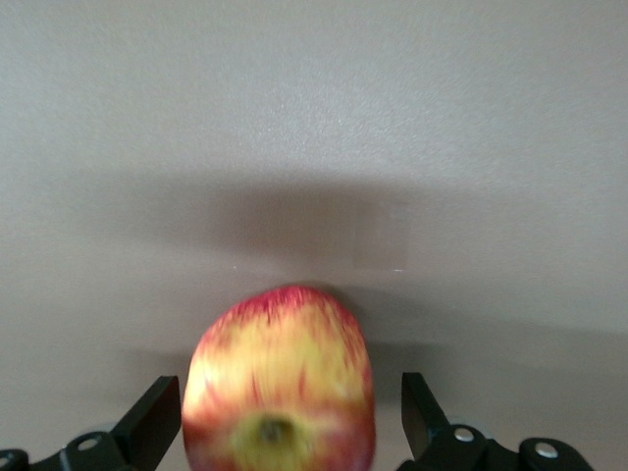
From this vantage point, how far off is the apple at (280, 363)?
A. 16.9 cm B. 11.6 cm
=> B
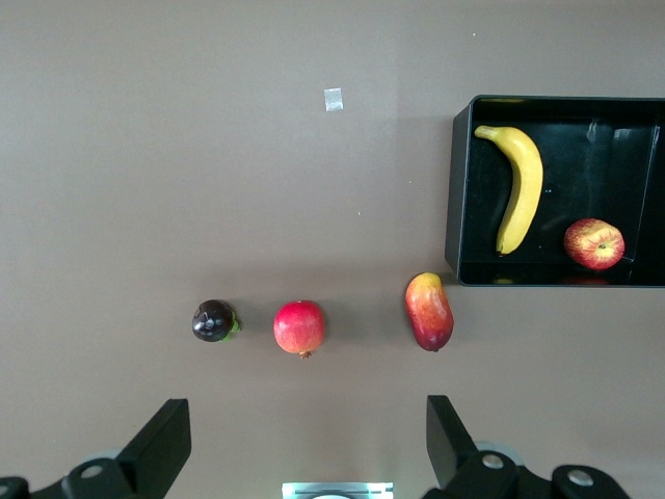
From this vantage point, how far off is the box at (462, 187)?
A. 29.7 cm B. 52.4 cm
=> B
